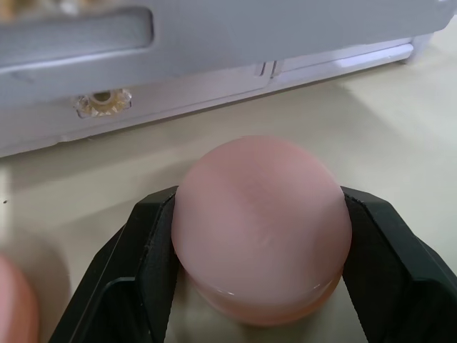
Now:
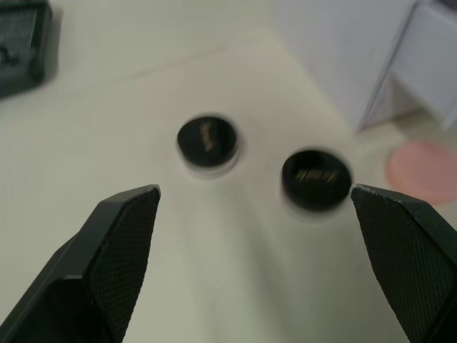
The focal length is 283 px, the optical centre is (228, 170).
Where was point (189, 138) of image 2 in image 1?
out of view
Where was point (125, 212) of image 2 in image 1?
on the gripper
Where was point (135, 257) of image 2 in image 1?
on the gripper
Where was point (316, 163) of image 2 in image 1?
out of view
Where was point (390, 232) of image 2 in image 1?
on the gripper
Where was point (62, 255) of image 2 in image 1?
on the gripper
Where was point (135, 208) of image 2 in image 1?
on the gripper
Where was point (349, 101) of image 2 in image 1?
out of view
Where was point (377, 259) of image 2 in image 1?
on the gripper
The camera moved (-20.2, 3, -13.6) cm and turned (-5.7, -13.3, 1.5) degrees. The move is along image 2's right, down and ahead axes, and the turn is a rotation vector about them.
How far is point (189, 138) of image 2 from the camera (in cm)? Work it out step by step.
Same point in image 1: out of view, so can't triangulate
Depth: about 24.3 cm
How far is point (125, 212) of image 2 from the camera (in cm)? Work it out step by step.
Same point in image 1: it moves with the camera, so can't triangulate
Depth: about 7.1 cm
